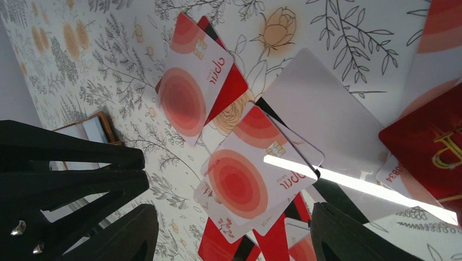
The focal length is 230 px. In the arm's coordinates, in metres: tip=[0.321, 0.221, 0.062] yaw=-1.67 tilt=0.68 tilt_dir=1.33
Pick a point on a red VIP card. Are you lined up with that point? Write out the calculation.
Red VIP card: pixel (422, 138)
Spot straight below the gripper: (295, 166)
Error right in the picture ≈ 0.051 m
Error up in the picture ≈ 0.030 m
Picture right, in the arm's axes = (cos(yaw), sin(yaw)) = (cos(-1.67), sin(-1.67)) = (-0.099, -0.995)
Picture up, in the arm's axes = (-sin(yaw), cos(yaw)) = (0.995, -0.099)
Move = error right · picture right + error up · picture up = 0.051 · (-0.099, -0.995) + 0.030 · (0.995, -0.099) = (0.025, -0.054) m
Goal = tip + move = (0.321, 0.221) + (0.025, -0.054) = (0.346, 0.167) m
Length of the move = √(0.025² + (-0.054)²) = 0.060 m
Lined up (within 0.02 m)? 0.060 ≥ 0.02, so no
